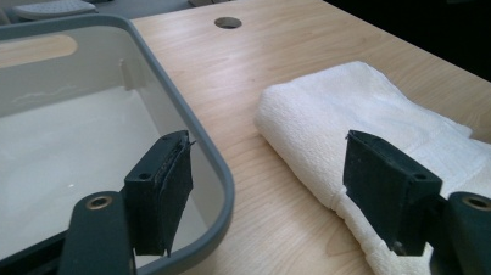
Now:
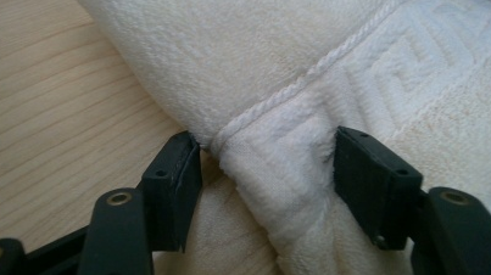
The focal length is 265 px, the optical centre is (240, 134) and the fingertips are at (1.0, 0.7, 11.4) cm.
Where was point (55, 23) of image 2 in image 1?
[238, 136]
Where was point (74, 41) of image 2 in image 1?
[248, 147]
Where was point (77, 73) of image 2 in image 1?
[252, 163]
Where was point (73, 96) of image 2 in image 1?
[253, 175]
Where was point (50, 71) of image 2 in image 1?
[240, 161]
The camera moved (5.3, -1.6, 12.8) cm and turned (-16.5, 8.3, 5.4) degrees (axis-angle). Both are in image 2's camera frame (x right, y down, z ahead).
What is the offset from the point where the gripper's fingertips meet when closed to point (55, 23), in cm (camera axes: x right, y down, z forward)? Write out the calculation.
Match in image 1: (238, 136)
Lens distortion: small
Without the rotation = (238, 136) rotated by (16.5, -8.3, -5.4) degrees = (195, 59)
Parallax in x = 195 - 55 = 140 px
Pixels from centre = 195 - 240 = -45 px
Depth = (focal length · move right - pixels from centre · move ahead) / parallax = (265 · 5.3 - (-45) · 12.8) / 140 = (1404.5 - (-576)) / 140 = 1980.5 / 140 = 14.1 cm
Right of the camera = (x - centre x) · depth / focal length = (55 - 240) · 14.1 / 265 = -9.8 cm
Down from the camera = (y - centre y) · depth / focal length = (23 - 134) · 14.1 / 265 = -5.9 cm
From the fingertips = (right, down, depth) - fingertips = (-9.8, -5.9, 14.1) - (1.0, 0.7, 11.4) = (-10.8, -6.6, 2.7) cm
If I closed now, would that point be between the fingertips? no
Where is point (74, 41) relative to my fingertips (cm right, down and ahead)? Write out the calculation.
Match in image 1: (248, 147)
Lens distortion: small
Without the rotation = (248, 147) rotated by (16.5, -8.3, -5.4) degrees = (206, 70)
Parallax in x = 206 - 74 = 132 px
Pixels from centre = 206 - 240 = -34 px
Depth = (focal length · move right - pixels from centre · move ahead) / parallax = (265 · 5.3 - (-34) · 12.8) / 132 = (1404.5 - (-435.2)) / 132 = 1839.7 / 132 = 13.9 cm
Right of the camera = (x - centre x) · depth / focal length = (74 - 240) · 13.9 / 265 = -8.7 cm
Down from the camera = (y - centre y) · depth / focal length = (41 - 134) · 13.9 / 265 = -4.9 cm
From the fingertips = (right, down, depth) - fingertips = (-8.7, -4.9, 13.9) - (1.0, 0.7, 11.4) = (-9.7, -5.6, 2.5) cm
If I closed now, would that point be between the fingertips? no
